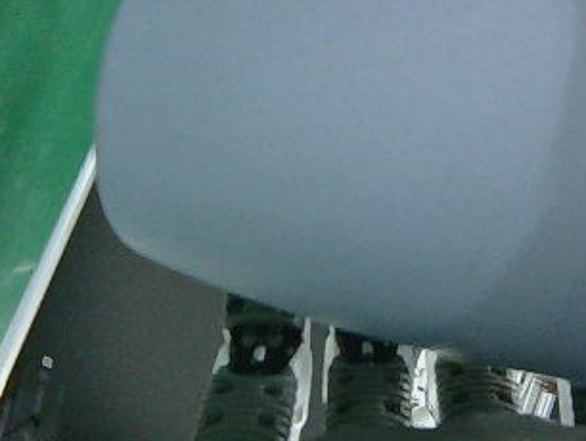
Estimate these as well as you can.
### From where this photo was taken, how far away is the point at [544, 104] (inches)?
3.8

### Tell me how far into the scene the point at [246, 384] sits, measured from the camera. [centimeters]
17.6

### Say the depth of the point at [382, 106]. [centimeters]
10.1

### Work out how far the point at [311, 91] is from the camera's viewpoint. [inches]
4.1

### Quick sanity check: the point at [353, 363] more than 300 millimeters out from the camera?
No.

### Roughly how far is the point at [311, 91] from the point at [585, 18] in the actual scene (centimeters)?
3.3

